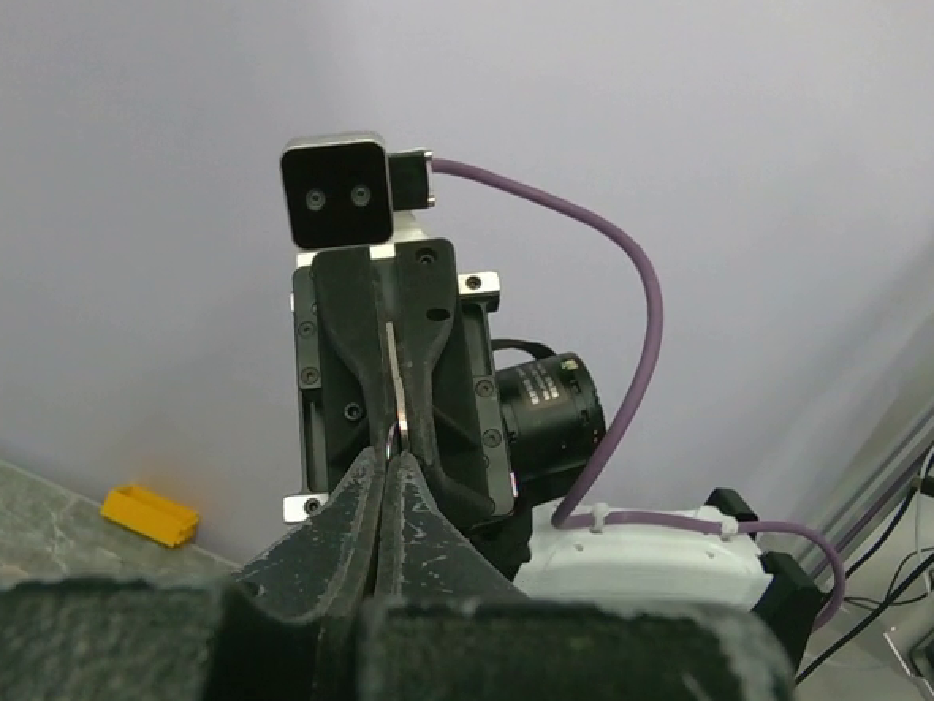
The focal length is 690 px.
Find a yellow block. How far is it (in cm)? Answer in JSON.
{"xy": [133, 507], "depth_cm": 83.2}
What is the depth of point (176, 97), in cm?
66.5
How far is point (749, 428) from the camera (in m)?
0.74
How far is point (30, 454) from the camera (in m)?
0.88
